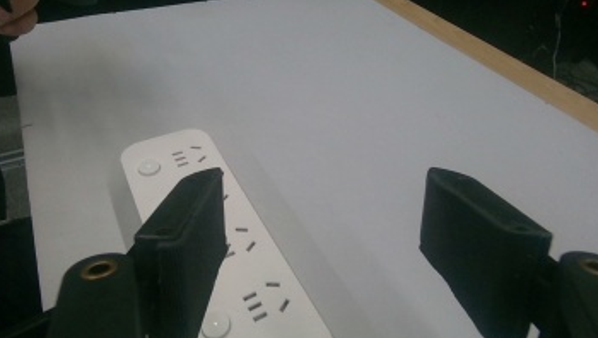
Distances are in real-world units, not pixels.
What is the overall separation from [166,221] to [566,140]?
43.1 cm

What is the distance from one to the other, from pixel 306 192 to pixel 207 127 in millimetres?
119

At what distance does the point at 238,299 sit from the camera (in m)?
0.200

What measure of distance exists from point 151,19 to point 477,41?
478 mm

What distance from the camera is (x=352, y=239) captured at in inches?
10.77

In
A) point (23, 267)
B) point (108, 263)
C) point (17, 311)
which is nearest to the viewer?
point (108, 263)

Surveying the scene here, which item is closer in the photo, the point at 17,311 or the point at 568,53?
the point at 17,311

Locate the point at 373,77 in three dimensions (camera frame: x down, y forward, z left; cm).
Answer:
(-10.7, 44.0, -8.7)

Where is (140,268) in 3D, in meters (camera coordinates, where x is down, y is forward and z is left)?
(0.018, 0.067, 0.029)

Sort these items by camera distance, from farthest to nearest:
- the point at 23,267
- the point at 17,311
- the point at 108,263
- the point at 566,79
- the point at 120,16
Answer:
the point at 566,79 > the point at 120,16 > the point at 23,267 > the point at 17,311 > the point at 108,263

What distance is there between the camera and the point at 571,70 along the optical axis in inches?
74.61

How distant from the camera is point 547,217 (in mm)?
308

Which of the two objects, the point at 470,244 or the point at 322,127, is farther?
the point at 322,127

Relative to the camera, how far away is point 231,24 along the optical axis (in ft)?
1.662

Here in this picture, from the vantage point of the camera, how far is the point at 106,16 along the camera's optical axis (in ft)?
1.610

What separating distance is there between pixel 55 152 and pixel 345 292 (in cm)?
26.3

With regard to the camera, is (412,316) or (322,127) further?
(322,127)

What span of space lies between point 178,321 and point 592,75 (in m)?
2.376

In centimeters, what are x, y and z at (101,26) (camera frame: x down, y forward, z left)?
(-18.5, 46.9, 25.6)

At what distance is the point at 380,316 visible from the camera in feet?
0.767

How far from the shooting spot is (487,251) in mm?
75

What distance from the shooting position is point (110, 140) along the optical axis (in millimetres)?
322

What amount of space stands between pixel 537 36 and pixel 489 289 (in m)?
2.118
